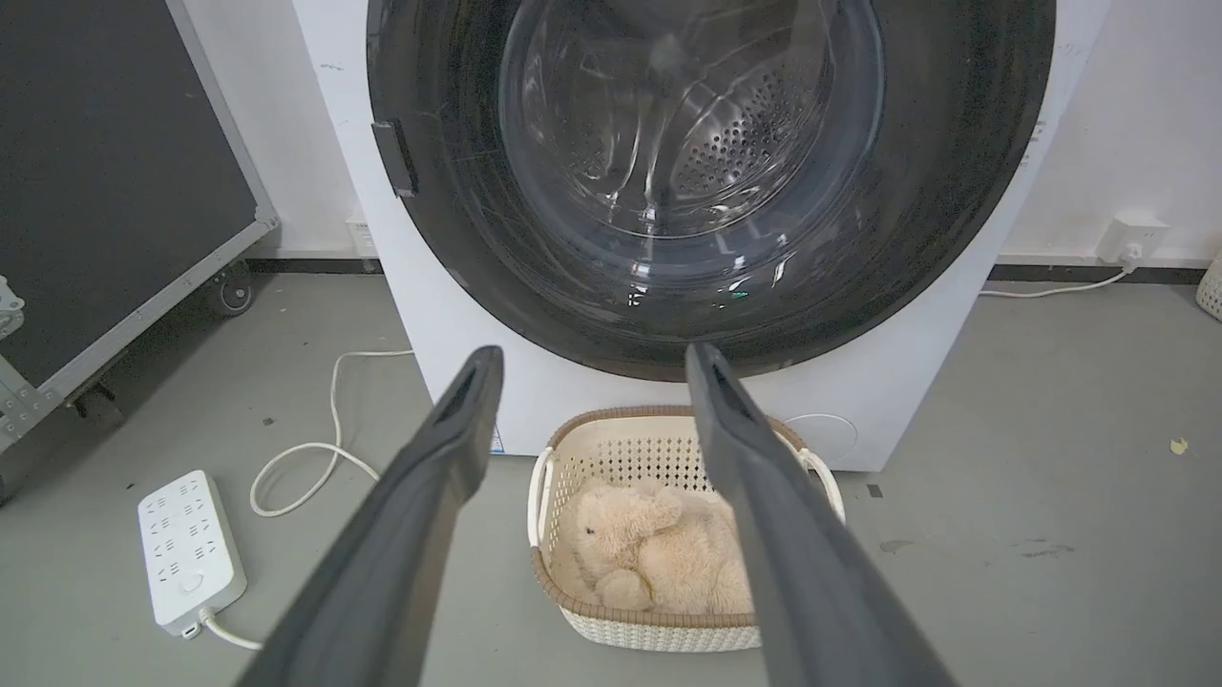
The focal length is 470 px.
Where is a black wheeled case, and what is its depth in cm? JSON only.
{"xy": [106, 181], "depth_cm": 74.3}
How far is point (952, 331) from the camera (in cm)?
47.7
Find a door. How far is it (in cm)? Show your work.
Location: (916, 219)
Edge pixels: (401, 190), (1003, 190)
Apparent span = 1003 − 401 = 602 px
Physical span ≈ 47.6 cm
Distance from the camera = focal length × physical span ÷ apparent span = 470 × 47.6 ÷ 602 = 37.2 cm
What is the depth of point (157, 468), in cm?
74.4
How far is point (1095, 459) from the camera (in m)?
0.66
